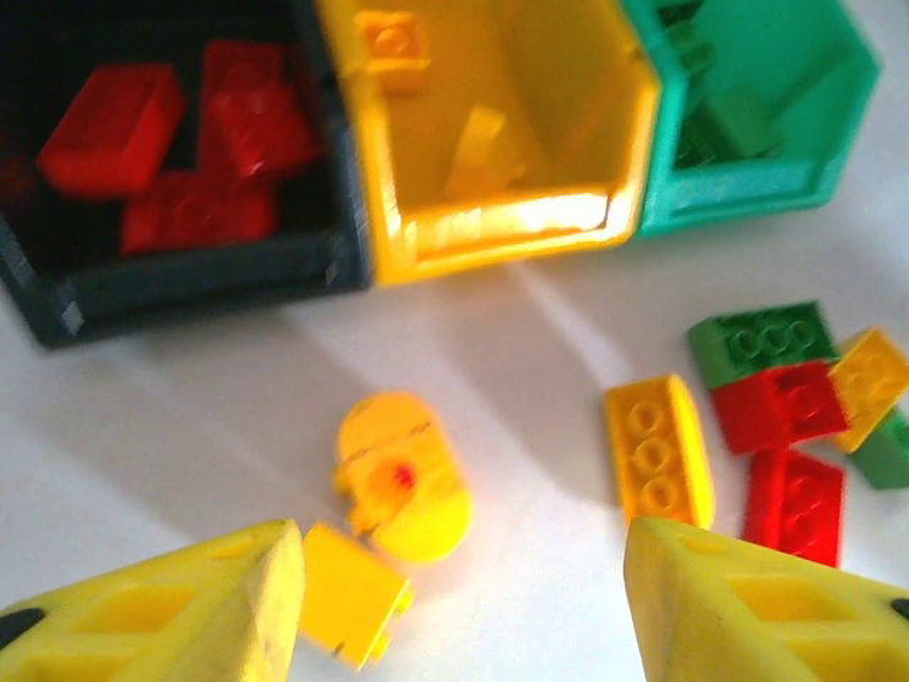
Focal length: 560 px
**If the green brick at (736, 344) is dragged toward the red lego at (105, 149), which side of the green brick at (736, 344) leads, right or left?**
left

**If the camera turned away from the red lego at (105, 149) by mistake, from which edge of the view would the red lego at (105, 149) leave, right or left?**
left

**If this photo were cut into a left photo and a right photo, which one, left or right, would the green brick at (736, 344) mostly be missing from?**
left

